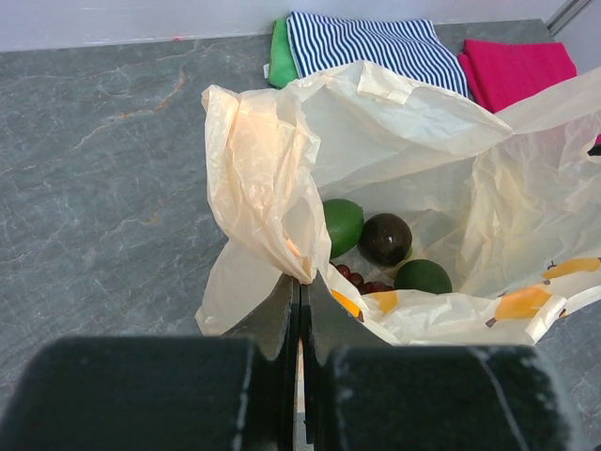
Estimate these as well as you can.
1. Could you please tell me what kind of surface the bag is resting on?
It is resting on a grey, marble-look surface with faint veins.
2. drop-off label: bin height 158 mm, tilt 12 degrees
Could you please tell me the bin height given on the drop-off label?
The bin height given is 158 mm.
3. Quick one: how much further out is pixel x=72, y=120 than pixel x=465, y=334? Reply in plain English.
Looks like 8.6 inches.
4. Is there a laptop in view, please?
No, there is no laptop in view.
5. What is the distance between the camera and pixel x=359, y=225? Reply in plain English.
Estimated at 17.1 inches.
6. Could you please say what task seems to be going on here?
The gripper seems to be handling the edge of a plastic bag, perhaps to open it or reach the produce.
